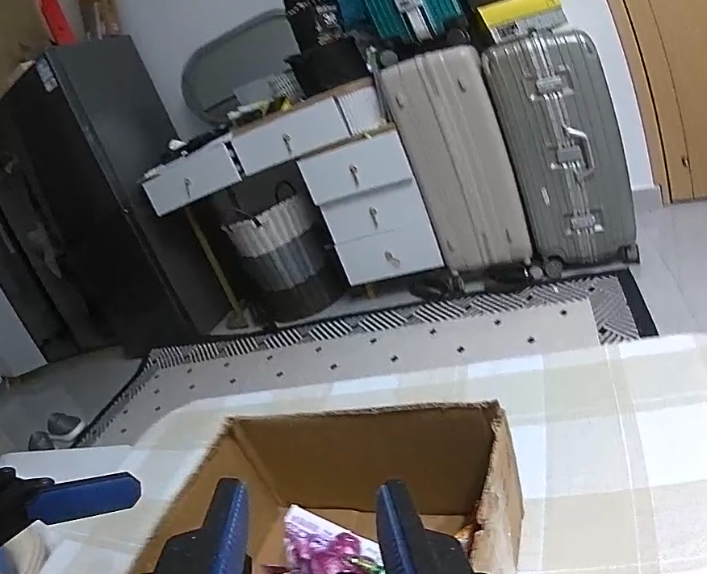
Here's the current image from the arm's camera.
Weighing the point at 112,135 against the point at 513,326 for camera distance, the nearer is the point at 513,326.
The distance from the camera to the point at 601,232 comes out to 5.1 ft.
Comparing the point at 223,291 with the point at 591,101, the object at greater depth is the point at 223,291.
